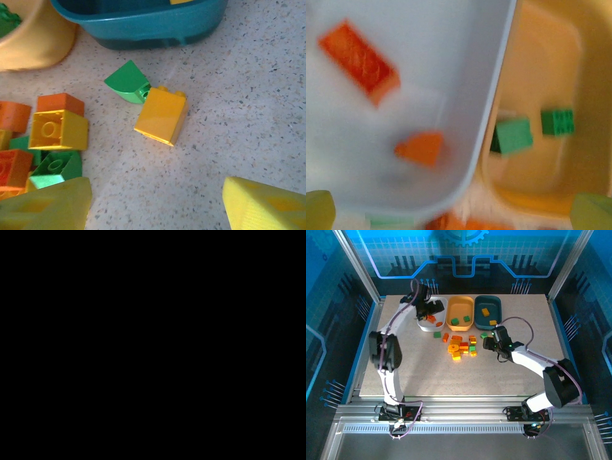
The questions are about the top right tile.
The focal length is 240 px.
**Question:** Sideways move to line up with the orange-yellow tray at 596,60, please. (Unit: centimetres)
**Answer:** 18.0 cm right.

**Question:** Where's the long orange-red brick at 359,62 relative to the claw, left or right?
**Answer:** Left.

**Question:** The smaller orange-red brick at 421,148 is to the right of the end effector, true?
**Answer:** No.

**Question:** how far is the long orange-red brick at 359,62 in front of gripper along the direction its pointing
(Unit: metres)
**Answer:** ~0.121 m.

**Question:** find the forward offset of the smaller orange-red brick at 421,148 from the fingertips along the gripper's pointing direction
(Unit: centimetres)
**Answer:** ~10.2 cm.

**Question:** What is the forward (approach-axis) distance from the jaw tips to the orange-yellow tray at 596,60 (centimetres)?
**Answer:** ~23.1 cm.

